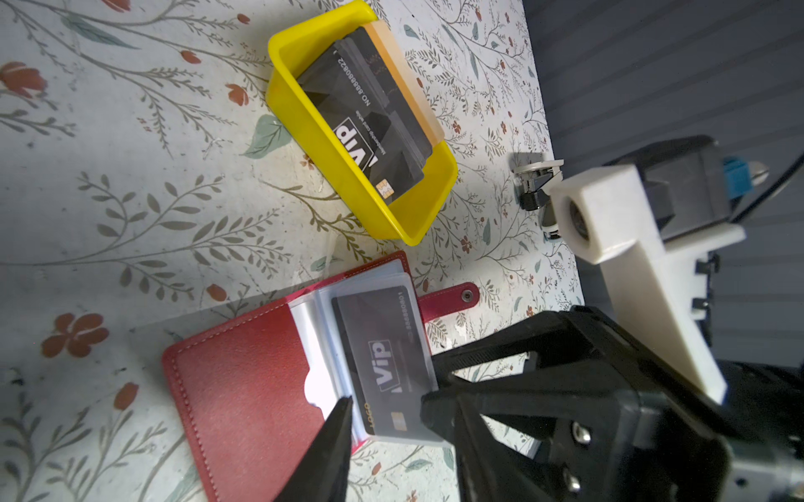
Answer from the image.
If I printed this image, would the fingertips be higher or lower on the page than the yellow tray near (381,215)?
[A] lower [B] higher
[A] lower

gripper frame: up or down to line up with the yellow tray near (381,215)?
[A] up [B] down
[A] up

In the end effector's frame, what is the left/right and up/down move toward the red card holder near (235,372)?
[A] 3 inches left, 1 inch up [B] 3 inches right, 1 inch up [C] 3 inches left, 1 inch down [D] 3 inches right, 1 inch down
[C] 3 inches left, 1 inch down

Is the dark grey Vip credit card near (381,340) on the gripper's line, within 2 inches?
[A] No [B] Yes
[B] Yes

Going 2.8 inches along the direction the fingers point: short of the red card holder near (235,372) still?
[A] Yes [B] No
[B] No

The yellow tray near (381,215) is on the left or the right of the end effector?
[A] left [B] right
[A] left

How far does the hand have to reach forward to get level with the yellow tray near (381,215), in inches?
4 inches

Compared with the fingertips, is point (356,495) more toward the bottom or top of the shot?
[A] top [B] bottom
[B] bottom

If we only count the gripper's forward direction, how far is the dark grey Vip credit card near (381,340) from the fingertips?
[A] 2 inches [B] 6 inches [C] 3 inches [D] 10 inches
[A] 2 inches

